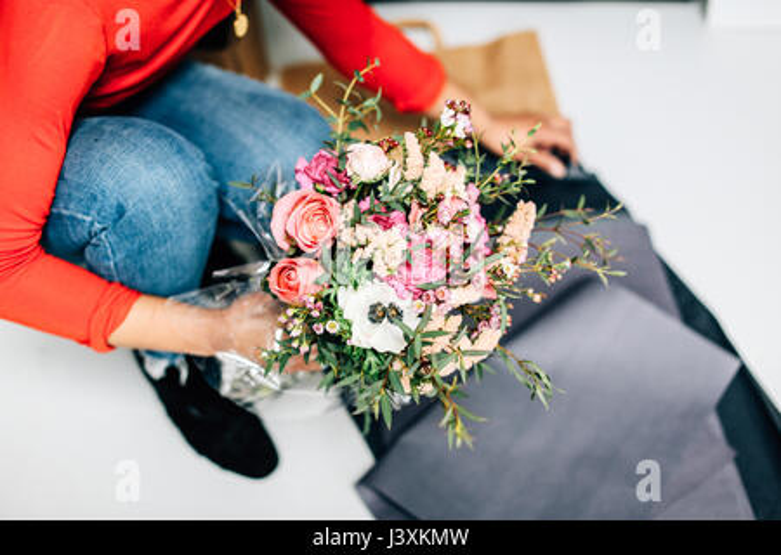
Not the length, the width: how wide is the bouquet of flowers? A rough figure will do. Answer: 290 millimetres
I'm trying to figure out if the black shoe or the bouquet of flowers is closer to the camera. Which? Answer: the bouquet of flowers
